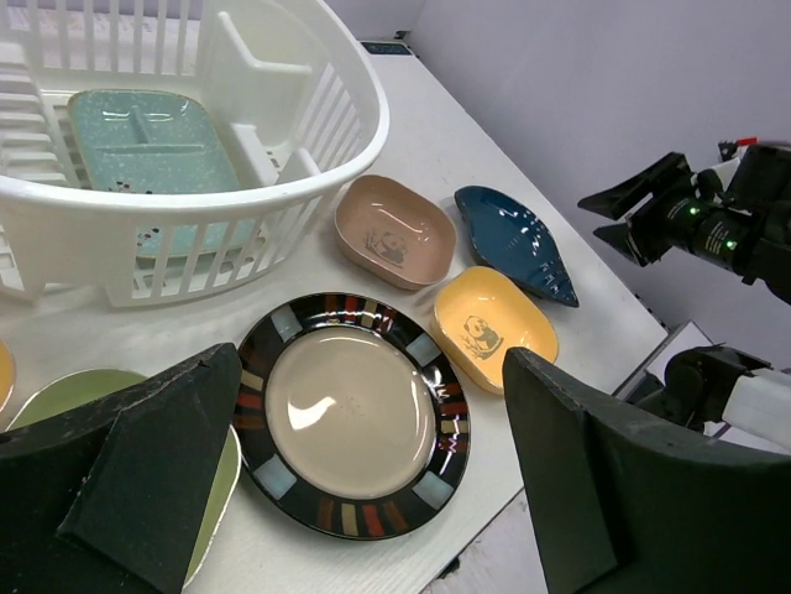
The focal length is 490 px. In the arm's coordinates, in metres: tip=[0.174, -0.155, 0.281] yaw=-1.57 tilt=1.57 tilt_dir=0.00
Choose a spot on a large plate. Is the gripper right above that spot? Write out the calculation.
Large plate: pixel (330, 507)
Going straight down, the gripper lands at: (217, 544)
Error right in the image ~ 0.075 m
Error up in the image ~ 0.030 m
Image right, in the arm's axes = (cos(yaw), sin(yaw)) = (cos(-1.57), sin(-1.57)) = (0.001, -1.000)
Image up, in the arm's axes = (-sin(yaw), cos(yaw)) = (1.000, 0.001)
Move = error right * image right + error up * image up = 0.075 * (0.001, -1.000) + 0.030 * (1.000, 0.001) = (0.030, -0.075) m
Target = tip + move = (0.174, -0.155) + (0.030, -0.075) = (0.204, -0.230) m
Length of the move = sqrt(0.030**2 + (-0.075)**2) = 0.081 m
Lined up (within 0.02 m)? 0.081 >= 0.02, so no
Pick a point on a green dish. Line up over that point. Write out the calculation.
Green dish: pixel (78, 389)
Going straight down, the gripper lands at: (217, 544)
Error right in the image ~ -0.117 m
Error up in the image ~ 0.081 m
Image right, in the arm's axes = (cos(yaw), sin(yaw)) = (cos(-1.57), sin(-1.57)) = (0.001, -1.000)
Image up, in the arm's axes = (-sin(yaw), cos(yaw)) = (1.000, 0.001)
Move = error right * image right + error up * image up = -0.117 * (0.001, -1.000) + 0.081 * (1.000, 0.001) = (0.081, 0.117) m
Target = tip + move = (0.174, -0.155) + (0.081, 0.117) = (0.255, -0.038) m
Length of the move = sqrt(0.081**2 + 0.117**2) = 0.142 m
Already lined up (within 0.02 m)? 0.142 >= 0.02, so no
